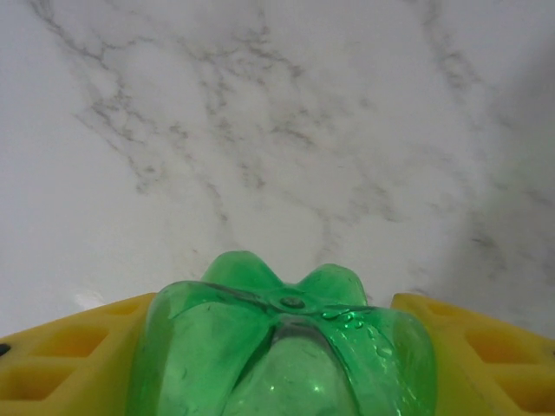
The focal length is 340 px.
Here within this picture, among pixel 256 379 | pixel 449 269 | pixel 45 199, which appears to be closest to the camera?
pixel 256 379

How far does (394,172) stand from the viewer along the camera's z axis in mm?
167

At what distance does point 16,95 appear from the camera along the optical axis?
14.6cm

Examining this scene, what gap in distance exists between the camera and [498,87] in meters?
0.172

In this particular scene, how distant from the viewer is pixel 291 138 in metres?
0.161

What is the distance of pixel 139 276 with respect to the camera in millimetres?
154

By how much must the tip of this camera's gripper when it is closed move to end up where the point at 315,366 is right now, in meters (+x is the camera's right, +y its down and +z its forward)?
(0.006, 0.001, -0.030)

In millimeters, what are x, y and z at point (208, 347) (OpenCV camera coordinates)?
(-13, 28, 67)

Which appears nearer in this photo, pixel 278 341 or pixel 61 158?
pixel 278 341

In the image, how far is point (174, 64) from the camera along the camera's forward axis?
15.4 cm

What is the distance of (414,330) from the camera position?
0.246 ft

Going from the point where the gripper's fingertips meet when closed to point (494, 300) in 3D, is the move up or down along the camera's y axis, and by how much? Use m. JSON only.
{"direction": "down", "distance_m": 0.019}

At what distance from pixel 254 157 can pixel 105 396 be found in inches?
4.53

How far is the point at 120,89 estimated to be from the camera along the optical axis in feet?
0.495

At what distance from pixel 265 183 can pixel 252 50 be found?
0.204 ft

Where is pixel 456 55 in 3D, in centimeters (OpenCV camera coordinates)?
(9.1, -7.6, 16.9)

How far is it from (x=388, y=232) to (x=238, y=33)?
0.119m

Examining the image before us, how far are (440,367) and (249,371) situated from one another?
3.8 cm

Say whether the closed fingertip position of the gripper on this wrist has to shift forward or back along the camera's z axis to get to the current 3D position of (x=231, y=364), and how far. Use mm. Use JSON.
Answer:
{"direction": "back", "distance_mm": 30}

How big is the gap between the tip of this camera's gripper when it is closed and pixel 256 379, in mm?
32

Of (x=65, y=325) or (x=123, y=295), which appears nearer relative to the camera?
(x=65, y=325)

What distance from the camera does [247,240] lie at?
159 mm

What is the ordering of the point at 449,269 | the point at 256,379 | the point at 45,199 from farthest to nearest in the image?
the point at 449,269 → the point at 45,199 → the point at 256,379

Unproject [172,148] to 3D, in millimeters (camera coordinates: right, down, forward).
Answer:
(-47, -26, 154)

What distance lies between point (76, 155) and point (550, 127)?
0.235 m

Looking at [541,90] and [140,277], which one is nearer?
[140,277]
